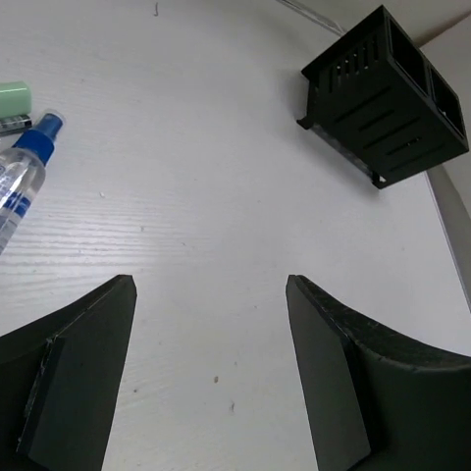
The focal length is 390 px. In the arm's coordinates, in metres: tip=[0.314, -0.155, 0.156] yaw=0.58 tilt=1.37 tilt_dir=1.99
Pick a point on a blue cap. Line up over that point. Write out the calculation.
Blue cap: at (37, 139)
Going straight down, the gripper lands at: (84, 338)
Error right in the picture ≈ -0.058 m
Error up in the picture ≈ 0.121 m
Picture right, in the arm's axes = (cos(yaw), sin(yaw)) = (cos(0.58), sin(0.58)) = (0.836, 0.548)
Picture up, in the arm's axes = (-sin(yaw), cos(yaw)) = (-0.548, 0.836)
Move = error right × picture right + error up × picture up = -0.058 × (0.836, 0.548) + 0.121 × (-0.548, 0.836) = (-0.115, 0.069) m
Target = tip + move = (0.314, -0.155) + (-0.115, 0.069) = (0.199, -0.086) m
Distance to move = √((-0.115)² + 0.069²) = 0.134 m
Already lined up (within 0.02 m)? 0.134 ≥ 0.02, so no
